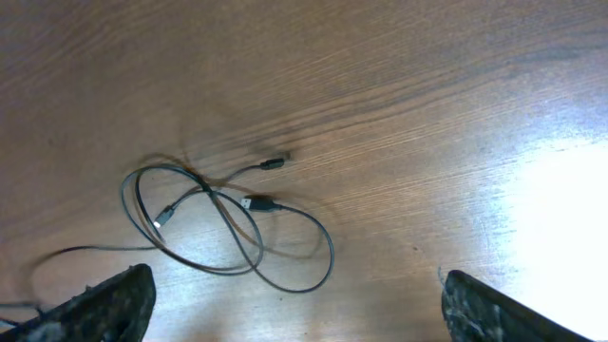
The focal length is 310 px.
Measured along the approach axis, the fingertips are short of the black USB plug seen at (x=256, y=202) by 22.6 centimeters.
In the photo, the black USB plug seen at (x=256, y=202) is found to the left of the gripper.
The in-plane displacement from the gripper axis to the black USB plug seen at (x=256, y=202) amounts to 5.1 centimeters to the left and 10.5 centimeters down.
